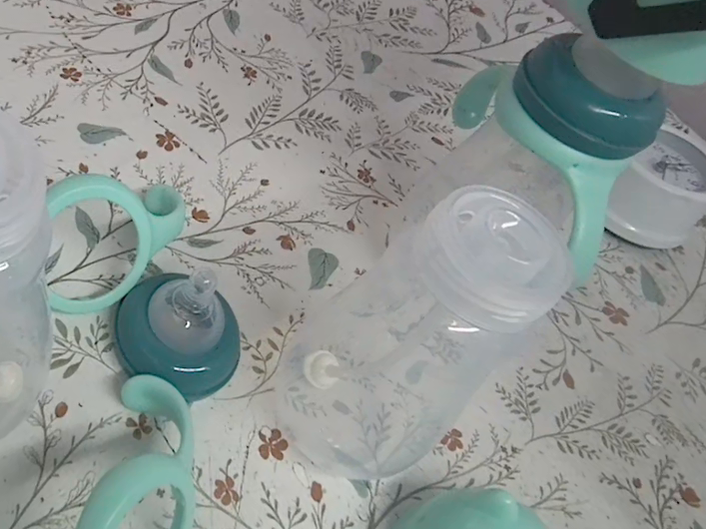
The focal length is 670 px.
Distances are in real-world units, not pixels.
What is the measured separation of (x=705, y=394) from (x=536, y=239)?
27.6 centimetres

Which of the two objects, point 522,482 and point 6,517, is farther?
point 522,482

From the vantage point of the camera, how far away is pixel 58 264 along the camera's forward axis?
12.95 inches

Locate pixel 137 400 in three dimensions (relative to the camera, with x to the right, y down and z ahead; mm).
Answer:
(-102, 61, 303)

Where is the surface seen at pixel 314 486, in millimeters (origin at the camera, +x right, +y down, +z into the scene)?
(-21, 100, 329)

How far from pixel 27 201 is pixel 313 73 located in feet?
1.212

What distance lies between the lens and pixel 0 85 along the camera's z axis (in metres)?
0.380

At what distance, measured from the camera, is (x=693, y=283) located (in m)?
0.562

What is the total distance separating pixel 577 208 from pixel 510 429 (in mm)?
116

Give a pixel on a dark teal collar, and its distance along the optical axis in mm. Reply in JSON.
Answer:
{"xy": [586, 114], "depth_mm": 364}

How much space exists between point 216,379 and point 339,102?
0.265 metres

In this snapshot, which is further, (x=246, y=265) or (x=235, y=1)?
(x=235, y=1)

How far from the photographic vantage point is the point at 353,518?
0.330 meters

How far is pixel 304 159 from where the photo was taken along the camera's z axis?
1.526 feet

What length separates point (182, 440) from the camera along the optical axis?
0.958 ft

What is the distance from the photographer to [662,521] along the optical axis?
1.382 feet

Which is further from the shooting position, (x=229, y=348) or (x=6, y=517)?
(x=229, y=348)

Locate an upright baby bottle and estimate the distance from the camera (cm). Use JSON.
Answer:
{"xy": [521, 166], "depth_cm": 39.2}

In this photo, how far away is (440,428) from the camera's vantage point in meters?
0.316
